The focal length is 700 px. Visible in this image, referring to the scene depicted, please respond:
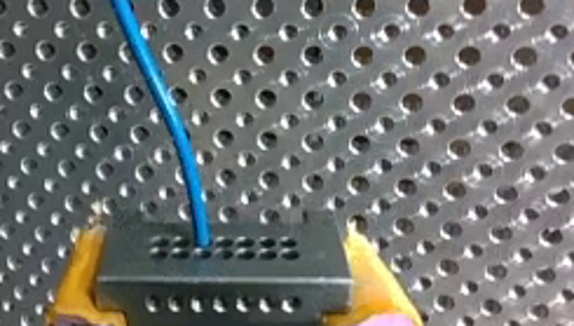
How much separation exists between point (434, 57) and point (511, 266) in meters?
0.103

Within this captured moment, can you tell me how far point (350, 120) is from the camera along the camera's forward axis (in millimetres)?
304

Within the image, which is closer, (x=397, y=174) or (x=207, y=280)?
(x=207, y=280)

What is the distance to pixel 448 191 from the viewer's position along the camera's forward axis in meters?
0.315

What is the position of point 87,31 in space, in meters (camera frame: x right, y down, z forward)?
(-0.087, -0.057, 0.301)

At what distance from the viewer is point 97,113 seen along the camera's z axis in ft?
1.046

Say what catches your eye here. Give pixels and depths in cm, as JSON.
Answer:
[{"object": "connector", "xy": [223, 261], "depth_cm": 11.4}]

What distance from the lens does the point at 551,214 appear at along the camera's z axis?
310 millimetres

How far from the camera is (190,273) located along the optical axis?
11.0cm

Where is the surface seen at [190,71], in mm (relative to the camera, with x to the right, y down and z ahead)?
(-42, -40, 303)

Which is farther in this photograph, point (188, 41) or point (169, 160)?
point (169, 160)

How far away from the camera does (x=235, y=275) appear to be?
11.1 centimetres

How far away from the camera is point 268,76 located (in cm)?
29.9

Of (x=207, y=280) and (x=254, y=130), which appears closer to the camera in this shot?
(x=207, y=280)

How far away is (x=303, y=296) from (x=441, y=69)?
0.638 feet

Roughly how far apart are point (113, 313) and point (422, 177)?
217 millimetres

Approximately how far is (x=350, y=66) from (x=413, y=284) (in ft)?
0.365

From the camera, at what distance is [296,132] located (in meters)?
0.309
